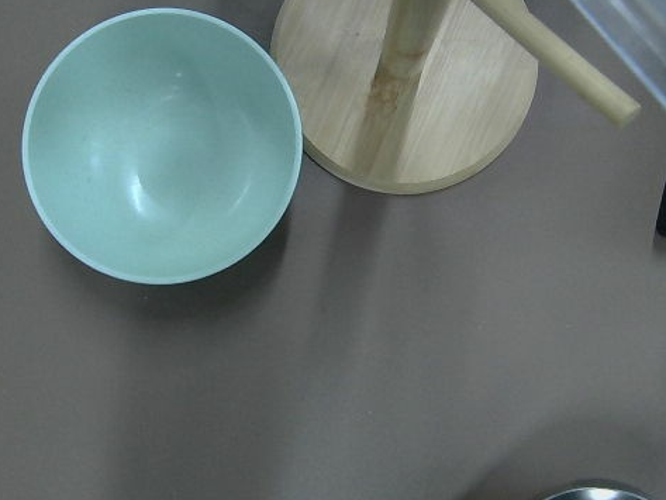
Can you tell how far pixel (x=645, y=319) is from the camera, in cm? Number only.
36.7
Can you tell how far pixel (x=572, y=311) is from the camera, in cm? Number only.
36.7
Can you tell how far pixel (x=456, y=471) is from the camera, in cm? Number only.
36.3
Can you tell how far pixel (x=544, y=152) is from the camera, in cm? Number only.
37.0
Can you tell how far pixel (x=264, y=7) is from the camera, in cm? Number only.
37.2
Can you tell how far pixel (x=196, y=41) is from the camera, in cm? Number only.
32.9
